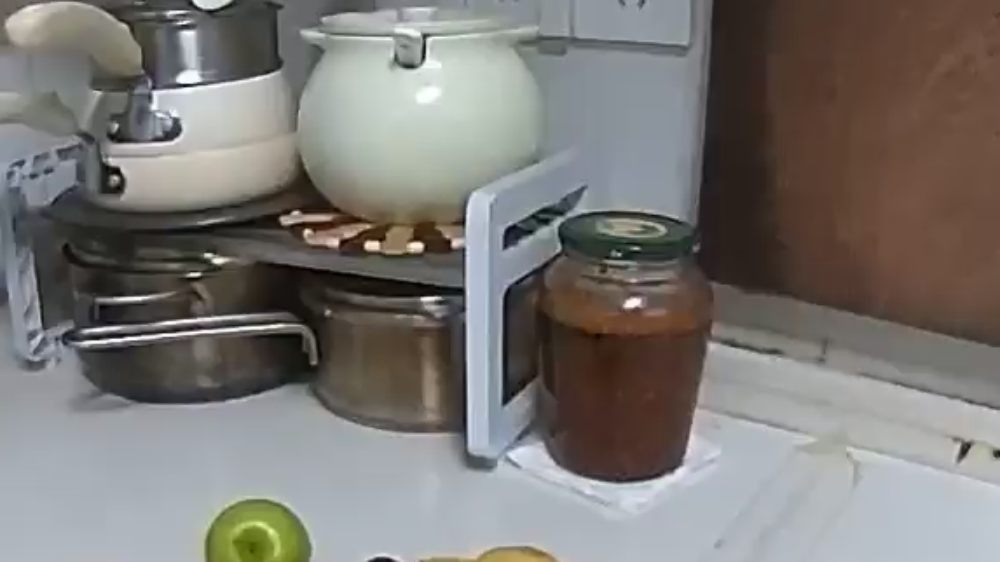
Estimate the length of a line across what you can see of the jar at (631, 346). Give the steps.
Actual size ≈ 9.5 cm
Edge pixels: (540, 346), (707, 346)
Apparent size = 707 - 540 = 167 px
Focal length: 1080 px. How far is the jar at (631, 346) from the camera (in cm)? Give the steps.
Depth = focal length * actual size / apparent size = 1080 * 9.5 / 167 = 61.4 cm
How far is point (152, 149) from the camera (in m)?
0.673
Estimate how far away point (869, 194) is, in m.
0.592
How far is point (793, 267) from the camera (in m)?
0.638
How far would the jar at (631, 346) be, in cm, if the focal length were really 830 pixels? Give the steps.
Depth = focal length * actual size / apparent size = 830 * 9.5 / 167 = 47.2 cm
